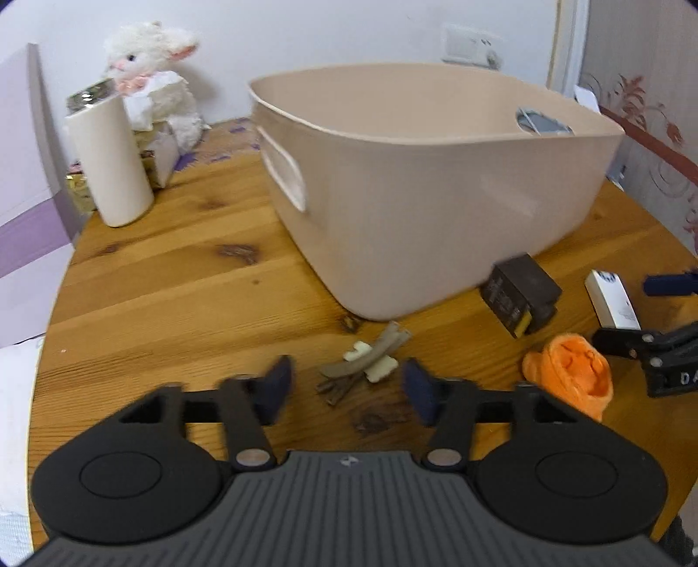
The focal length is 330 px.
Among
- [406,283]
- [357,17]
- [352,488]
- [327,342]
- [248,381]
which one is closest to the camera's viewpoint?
[352,488]

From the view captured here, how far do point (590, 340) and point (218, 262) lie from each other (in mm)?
285

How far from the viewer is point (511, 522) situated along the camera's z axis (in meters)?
0.038

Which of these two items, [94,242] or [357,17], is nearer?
[94,242]

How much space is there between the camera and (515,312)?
0.181 meters

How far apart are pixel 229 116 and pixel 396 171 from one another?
535mm

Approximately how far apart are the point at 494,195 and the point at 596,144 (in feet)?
0.356

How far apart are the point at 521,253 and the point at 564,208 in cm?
5.0

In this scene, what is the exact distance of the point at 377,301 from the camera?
6.88 inches

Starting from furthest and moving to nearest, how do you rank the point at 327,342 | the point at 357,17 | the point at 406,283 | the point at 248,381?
the point at 357,17 > the point at 327,342 > the point at 406,283 > the point at 248,381

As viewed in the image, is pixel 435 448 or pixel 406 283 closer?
pixel 435 448

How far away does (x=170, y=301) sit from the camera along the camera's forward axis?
0.695ft

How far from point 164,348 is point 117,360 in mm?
40

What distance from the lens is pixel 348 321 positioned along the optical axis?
0.658ft

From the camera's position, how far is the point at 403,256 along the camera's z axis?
14.9 cm

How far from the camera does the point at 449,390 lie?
0.312 ft

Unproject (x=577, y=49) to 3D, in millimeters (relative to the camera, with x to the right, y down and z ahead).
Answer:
(642, -663, 560)

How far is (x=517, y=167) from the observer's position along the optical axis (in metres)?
0.131

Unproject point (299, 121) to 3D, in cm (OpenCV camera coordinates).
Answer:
(-2.1, -6.7, 12.1)

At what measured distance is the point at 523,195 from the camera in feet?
0.495

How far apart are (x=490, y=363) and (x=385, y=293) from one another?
0.255 feet

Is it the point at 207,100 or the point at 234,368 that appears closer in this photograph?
the point at 234,368

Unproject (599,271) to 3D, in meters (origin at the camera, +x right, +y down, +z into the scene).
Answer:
(0.226, -0.013, 0.233)
